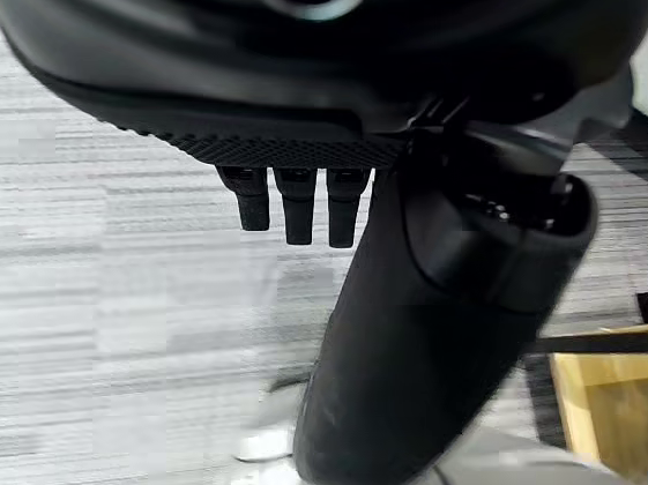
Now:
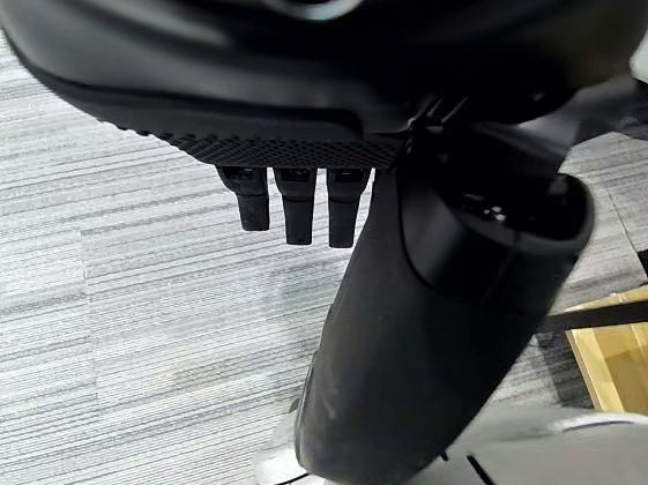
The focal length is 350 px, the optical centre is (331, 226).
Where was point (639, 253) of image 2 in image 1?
[637, 295]
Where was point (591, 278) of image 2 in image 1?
[585, 312]
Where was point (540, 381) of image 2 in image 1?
[519, 402]
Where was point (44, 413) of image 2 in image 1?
[43, 353]
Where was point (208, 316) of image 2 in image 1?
[211, 288]
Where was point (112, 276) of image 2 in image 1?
[129, 236]
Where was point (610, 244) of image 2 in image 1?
[610, 282]
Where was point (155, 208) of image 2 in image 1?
[180, 178]
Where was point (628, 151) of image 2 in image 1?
[646, 196]
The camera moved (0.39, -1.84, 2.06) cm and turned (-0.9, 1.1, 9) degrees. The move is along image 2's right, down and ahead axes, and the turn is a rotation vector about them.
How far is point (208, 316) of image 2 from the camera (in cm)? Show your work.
Same point in image 1: (211, 288)
Lens distortion: small
Corrected for the turn = (211, 288) rotated by (0.9, -1.1, -9) degrees = (215, 301)
Shift in y = 301 - 316 = -15 px
Pixels from centre = 301 - 226 = 75 px
Depth = (focal length × move down - pixels from centre × move ahead) / shift = (350 × (-1.84) - 75 × 2.06) / (-15) = (-644 - 154.5) / (-15) = -798.5 / (-15) = 53.2 cm
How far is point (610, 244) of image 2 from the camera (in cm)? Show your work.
Same point in image 1: (610, 282)
Lens distortion: small
Corrected for the turn = (610, 282) rotated by (0.9, -1.1, -9) degrees = (604, 233)
Shift in y = 233 - 244 = -11 px
Pixels from centre = 233 - 226 = 7 px
Depth = (focal length × move down - pixels from centre × move ahead) / shift = (350 × (-1.84) - 7 × 2.06) / (-11) = (-644 - 14.42) / (-11) = -658.42 / (-11) = 59.9 cm
